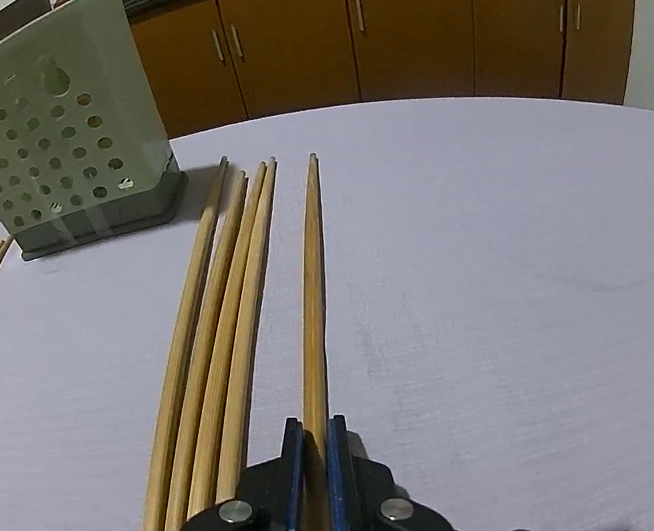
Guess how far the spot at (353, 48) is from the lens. 48.6 inches
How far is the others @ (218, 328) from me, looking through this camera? 6.6 inches
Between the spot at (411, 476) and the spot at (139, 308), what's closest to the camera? the spot at (411, 476)
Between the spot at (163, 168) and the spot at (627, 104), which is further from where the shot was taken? the spot at (627, 104)
